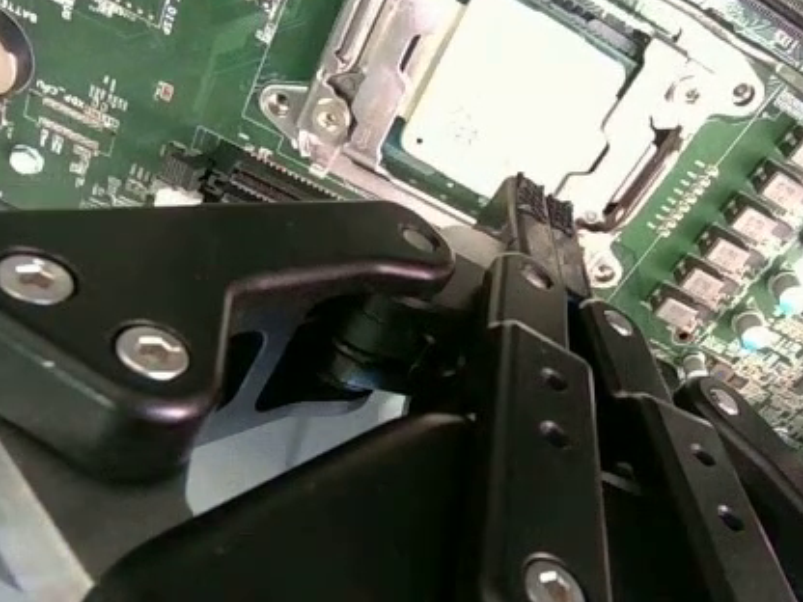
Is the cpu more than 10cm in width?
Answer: no
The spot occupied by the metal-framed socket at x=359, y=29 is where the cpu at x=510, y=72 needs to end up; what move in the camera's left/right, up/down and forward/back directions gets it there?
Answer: left: 3cm, up: 1cm, back: 0cm
